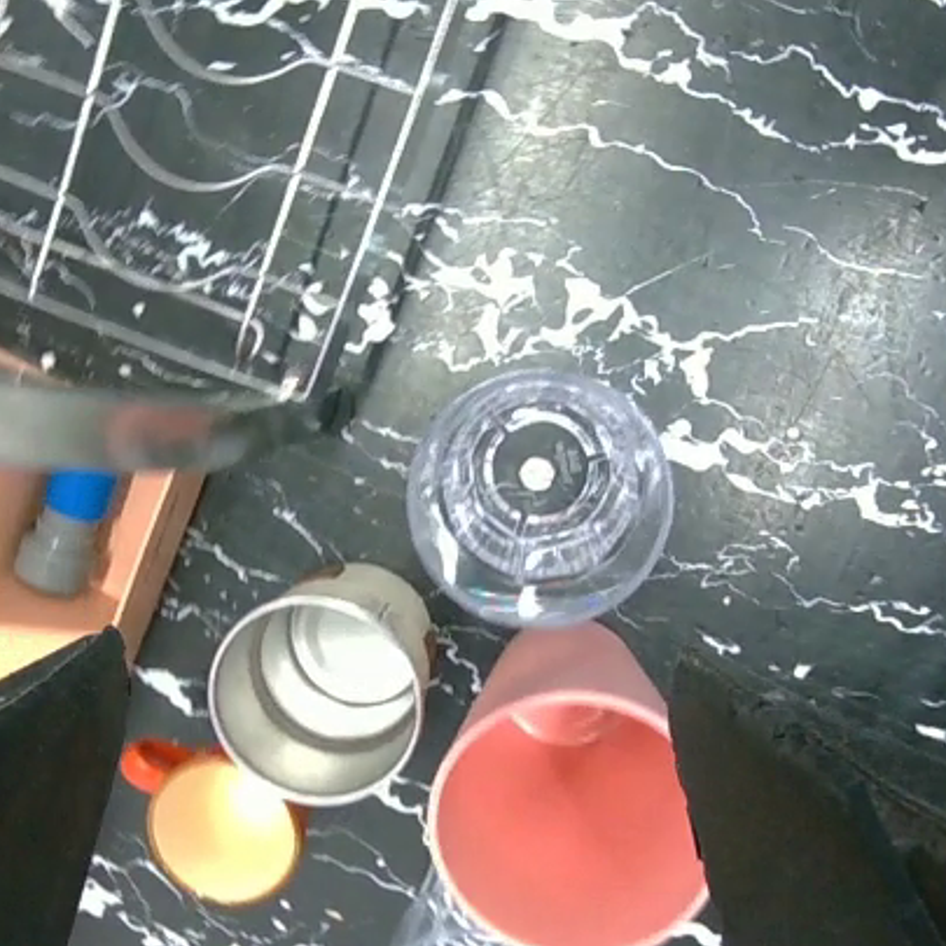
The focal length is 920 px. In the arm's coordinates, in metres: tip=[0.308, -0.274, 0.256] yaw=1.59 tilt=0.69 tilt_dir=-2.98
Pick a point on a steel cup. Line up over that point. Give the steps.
Steel cup: at (316, 699)
Going straight down, the gripper lands at: (472, 485)
Offset right in the image ≈ -0.066 m
Offset up in the image ≈ -0.095 m
Image right, in the arm's axes = (cos(yaw), sin(yaw)) = (cos(1.59), sin(1.59)) = (-0.019, 1.000)
Image up, in the arm's axes = (-sin(yaw), cos(yaw)) = (-1.000, -0.019)
Move = offset right × image right + offset up × image up = -0.066 × (-0.019, 1.000) + (-0.095) × (-1.000, -0.019) = (0.096, -0.064) m
New position = tip + move = (0.308, -0.274) + (0.096, -0.064) = (0.404, -0.338) m
Length of the move = √(0.096² + (-0.064)²) = 0.115 m
Lined up before moving (within 0.02 m)? 0.115 ≥ 0.02, so no
